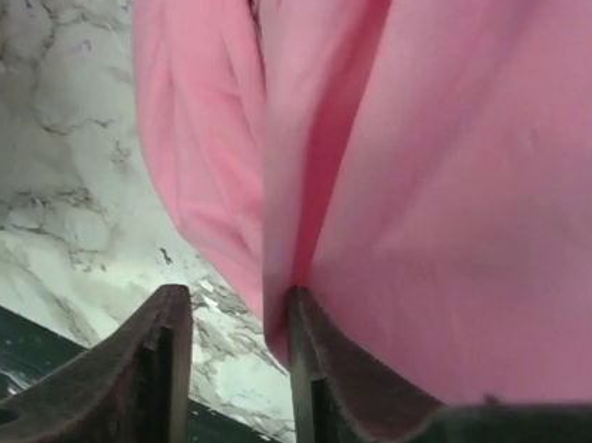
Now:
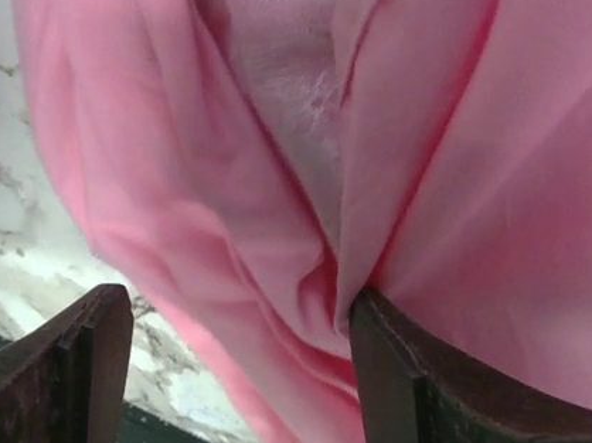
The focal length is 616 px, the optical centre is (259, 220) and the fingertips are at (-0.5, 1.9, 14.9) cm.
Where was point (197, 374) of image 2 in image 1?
[236, 359]
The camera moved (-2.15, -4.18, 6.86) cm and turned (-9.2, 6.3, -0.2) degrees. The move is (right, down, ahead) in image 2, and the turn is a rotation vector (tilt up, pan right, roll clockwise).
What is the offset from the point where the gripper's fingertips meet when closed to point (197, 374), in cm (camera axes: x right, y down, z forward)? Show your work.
Same point in image 1: (236, 359)
Lens distortion: small
Corrected for the turn = (236, 359) rotated by (9.2, -6.3, 0.2) degrees = (168, 258)
Shift in y = 258 - 374 = -116 px
Pixels from centre = 258 - 220 = 38 px
Depth = (focal length × move down - pixels from centre × move ahead) / shift = (616 × (-4.18) - 38 × 6.86) / (-116) = (-2574.88 - 260.68) / (-116) = -2835.56 / (-116) = 24.4 cm
Right of the camera = (x - centre x) × depth / focal length = (197 - 259) × 24.4 / 616 = -2.5 cm
Down from the camera = (y - centre y) × depth / focal length = (374 - 220) × 24.4 / 616 = 6.1 cm
From the fingertips = (right, down, depth) - fingertips = (-2.5, 6.1, 24.4) - (-0.5, 1.9, 14.9) = (-2.0, 4.2, 9.5) cm
Between the fingers? no
